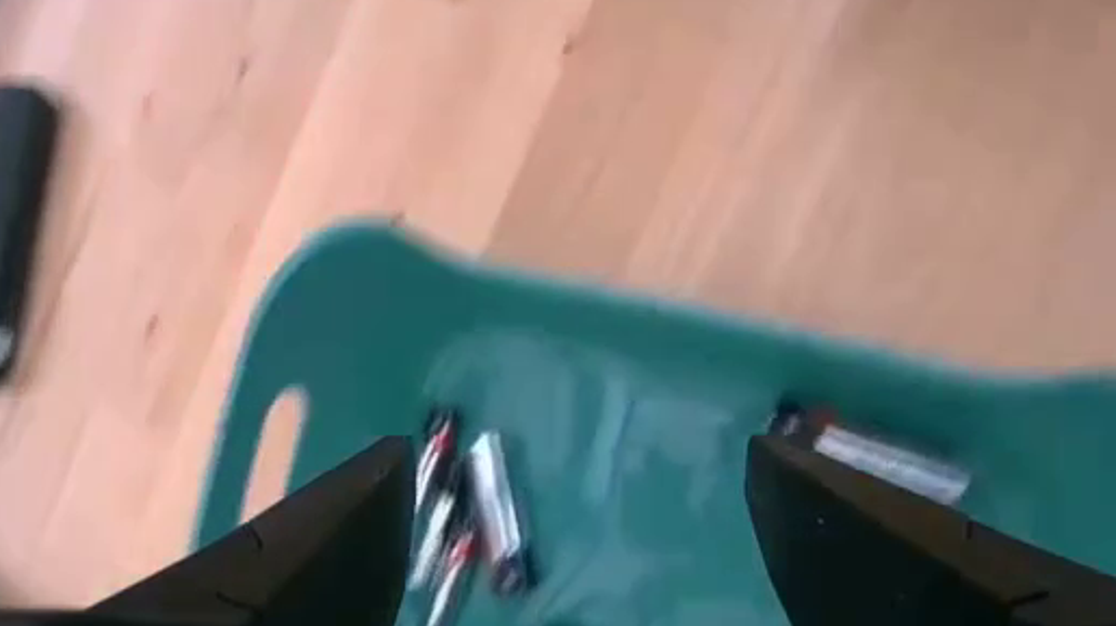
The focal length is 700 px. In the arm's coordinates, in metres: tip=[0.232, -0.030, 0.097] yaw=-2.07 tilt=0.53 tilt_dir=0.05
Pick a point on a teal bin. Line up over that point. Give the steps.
Teal bin: at (627, 384)
Spot straight below the gripper: (657, 443)
Offset right in the picture ~ -0.009 m
Offset up in the picture ~ 0.019 m
Picture right, in the arm's axes = (cos(yaw), sin(yaw)) = (cos(-2.07), sin(-2.07)) = (-0.479, -0.878)
Picture up, in the arm's axes = (-sin(yaw), cos(yaw)) = (0.878, -0.479)
Move = offset right * picture right + offset up * picture up = -0.009 * (-0.479, -0.878) + 0.019 * (0.878, -0.479) = (0.021, -0.001) m
New position = tip + move = (0.232, -0.030) + (0.021, -0.001) = (0.253, -0.031) m
Distance to move = sqrt(0.021**2 + (-0.001)**2) = 0.021 m
Lined up before moving (within 0.02 m)? 0.021 >= 0.02, so no
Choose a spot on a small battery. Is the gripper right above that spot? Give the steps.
Small battery: at (922, 473)
Spot straight below the gripper: (657, 443)
Offset right in the picture ~ 0.072 m
Offset up in the picture ~ -0.007 m
Picture right, in the arm's axes = (cos(yaw), sin(yaw)) = (cos(-2.07), sin(-2.07)) = (-0.479, -0.878)
Picture up, in the arm's axes = (-sin(yaw), cos(yaw)) = (0.878, -0.479)
Move = offset right * picture right + offset up * picture up = 0.072 * (-0.479, -0.878) + (-0.007) * (0.878, -0.479) = (-0.041, -0.060) m
New position = tip + move = (0.232, -0.030) + (-0.041, -0.060) = (0.191, -0.090) m
Distance to move = sqrt((-0.041)**2 + (-0.060)**2) = 0.073 m
Lined up (within 0.02 m)? 0.073 >= 0.02, so no
